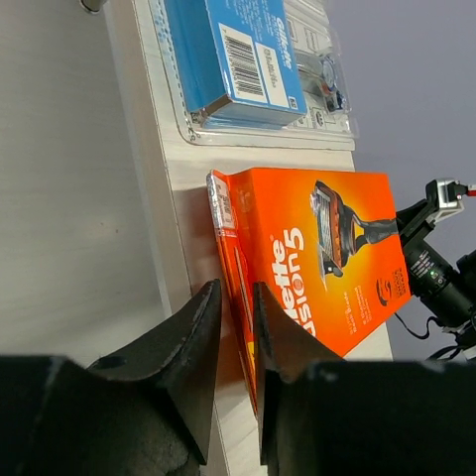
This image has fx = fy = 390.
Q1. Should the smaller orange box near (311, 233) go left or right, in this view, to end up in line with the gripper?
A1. left

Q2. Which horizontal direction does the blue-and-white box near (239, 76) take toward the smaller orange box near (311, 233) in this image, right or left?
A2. right

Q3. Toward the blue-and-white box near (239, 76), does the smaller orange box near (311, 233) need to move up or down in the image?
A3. up

